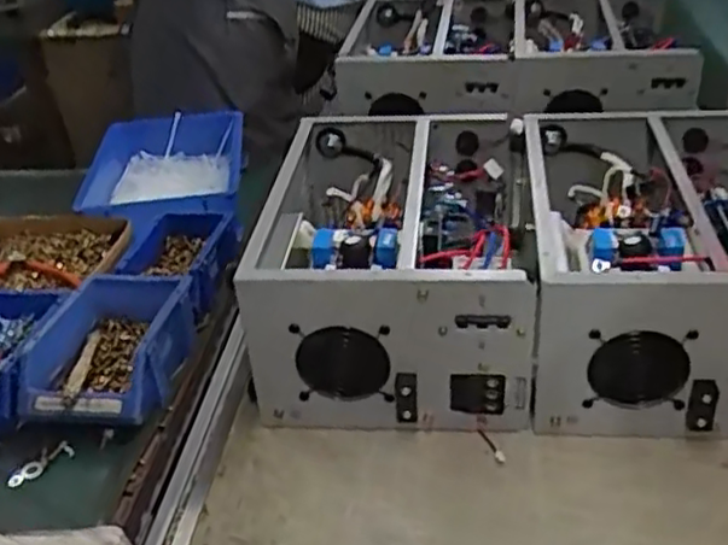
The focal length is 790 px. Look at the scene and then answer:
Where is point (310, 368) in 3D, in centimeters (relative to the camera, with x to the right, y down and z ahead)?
(-5.0, 9.2, 75.4)

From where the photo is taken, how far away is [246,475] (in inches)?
29.59

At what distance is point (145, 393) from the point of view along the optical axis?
76.9 cm

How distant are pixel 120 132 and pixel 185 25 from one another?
0.768ft

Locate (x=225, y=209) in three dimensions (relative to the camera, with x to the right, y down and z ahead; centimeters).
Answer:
(-17.3, -7.9, 99.3)

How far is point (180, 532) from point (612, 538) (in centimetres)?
37.2

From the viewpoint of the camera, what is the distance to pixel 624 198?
32.32 inches

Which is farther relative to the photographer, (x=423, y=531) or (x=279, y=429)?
(x=279, y=429)

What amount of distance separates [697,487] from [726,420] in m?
0.076

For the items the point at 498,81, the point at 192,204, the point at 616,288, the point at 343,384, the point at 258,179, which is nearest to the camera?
the point at 616,288

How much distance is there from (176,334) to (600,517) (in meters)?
0.458

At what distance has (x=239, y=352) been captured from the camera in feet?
2.500

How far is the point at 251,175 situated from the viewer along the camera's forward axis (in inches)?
51.88

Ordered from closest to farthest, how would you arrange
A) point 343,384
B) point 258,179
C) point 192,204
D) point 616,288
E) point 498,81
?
1. point 616,288
2. point 343,384
3. point 192,204
4. point 498,81
5. point 258,179

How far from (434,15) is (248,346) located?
0.884 m

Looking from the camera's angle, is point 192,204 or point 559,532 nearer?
point 559,532

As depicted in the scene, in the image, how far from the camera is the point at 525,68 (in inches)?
43.84

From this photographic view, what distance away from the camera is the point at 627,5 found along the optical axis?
1.325m

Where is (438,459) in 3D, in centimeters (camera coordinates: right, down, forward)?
(7.1, 17.7, 74.1)

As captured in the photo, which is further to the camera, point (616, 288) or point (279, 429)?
point (279, 429)

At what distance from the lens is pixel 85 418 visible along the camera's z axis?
75.3cm

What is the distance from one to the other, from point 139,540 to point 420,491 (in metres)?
0.254

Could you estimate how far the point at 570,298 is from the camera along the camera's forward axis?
0.666 metres
